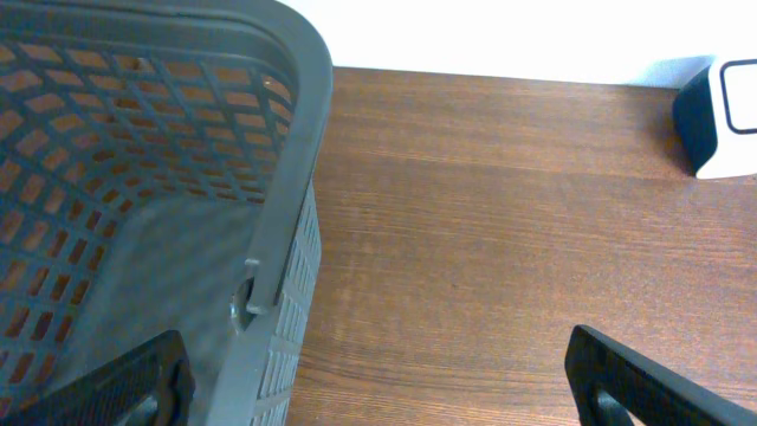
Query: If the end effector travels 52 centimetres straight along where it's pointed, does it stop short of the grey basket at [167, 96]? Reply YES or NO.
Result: NO
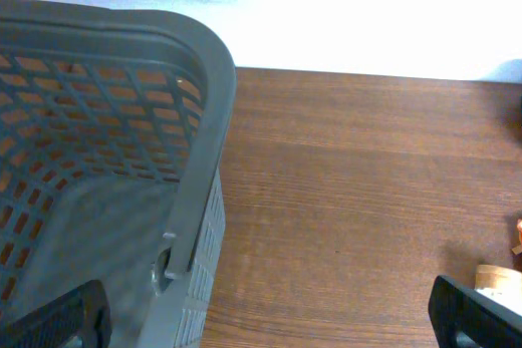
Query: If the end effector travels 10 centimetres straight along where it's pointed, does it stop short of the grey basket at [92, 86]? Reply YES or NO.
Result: YES
